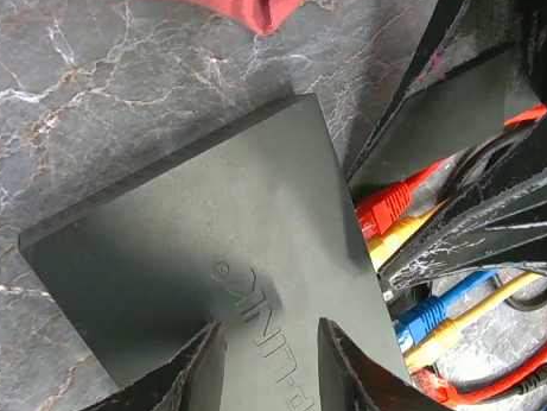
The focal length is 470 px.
What distance lies between the orange cloth at pixel (260, 7) and the tips of the gripper?
A. 6.1 centimeters B. 9.8 centimeters
Answer:
B.
